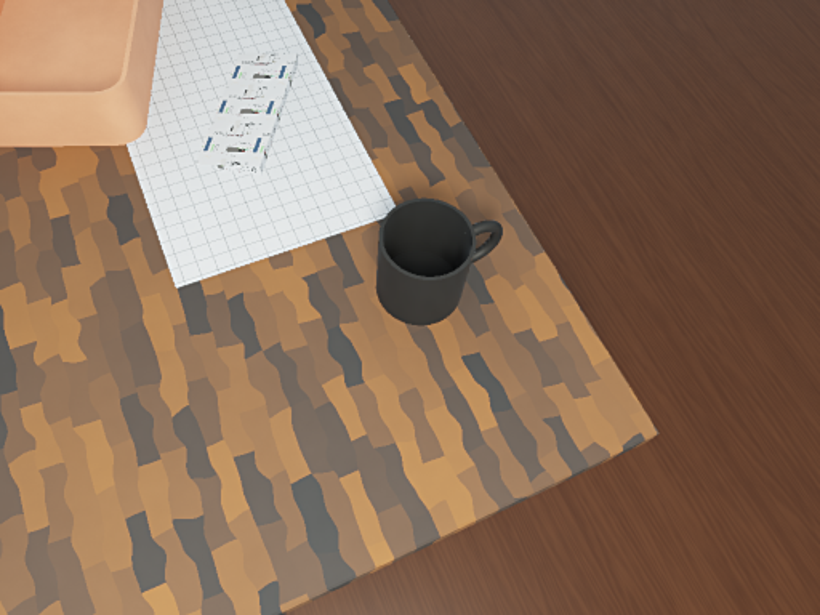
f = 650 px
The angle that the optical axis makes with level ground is 62 degrees.
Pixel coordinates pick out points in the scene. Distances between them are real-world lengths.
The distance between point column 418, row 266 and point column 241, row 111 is 25.0 cm.
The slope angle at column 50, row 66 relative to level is 0 degrees.
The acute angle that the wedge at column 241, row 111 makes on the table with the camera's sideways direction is 81 degrees.
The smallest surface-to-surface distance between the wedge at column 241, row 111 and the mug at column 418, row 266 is 15.3 cm.
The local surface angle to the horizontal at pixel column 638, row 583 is 0 degrees.
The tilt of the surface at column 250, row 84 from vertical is 79 degrees.
